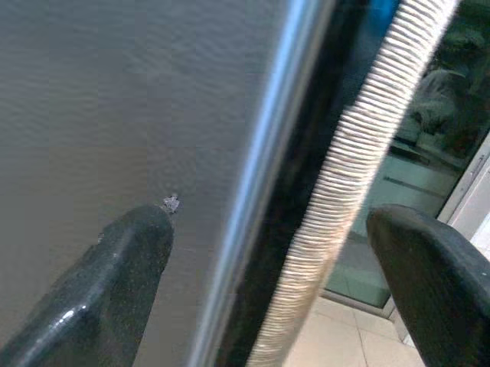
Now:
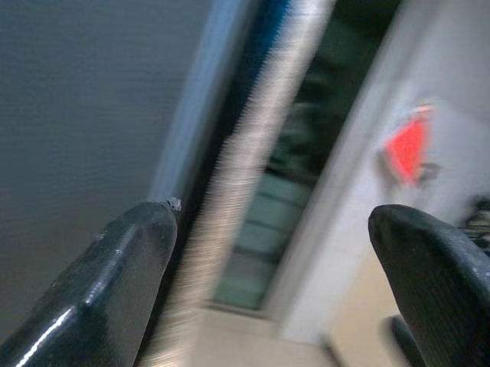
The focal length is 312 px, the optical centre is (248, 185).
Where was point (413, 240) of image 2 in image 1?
on the gripper
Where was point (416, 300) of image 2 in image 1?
on the gripper
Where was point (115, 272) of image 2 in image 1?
on the gripper
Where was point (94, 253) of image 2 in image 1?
on the gripper
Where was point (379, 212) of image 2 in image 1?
on the gripper
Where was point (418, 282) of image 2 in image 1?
on the gripper
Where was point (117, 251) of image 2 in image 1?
on the gripper
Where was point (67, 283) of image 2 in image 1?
on the gripper
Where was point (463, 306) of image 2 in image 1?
on the gripper
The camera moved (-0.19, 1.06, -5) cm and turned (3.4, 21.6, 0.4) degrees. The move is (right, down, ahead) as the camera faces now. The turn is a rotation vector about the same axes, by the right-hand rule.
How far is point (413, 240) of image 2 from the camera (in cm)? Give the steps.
Match in image 1: it moves with the camera, so can't triangulate
Depth ≈ 7.7 cm
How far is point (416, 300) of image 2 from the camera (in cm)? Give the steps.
Match in image 1: it moves with the camera, so can't triangulate
Depth ≈ 7.4 cm
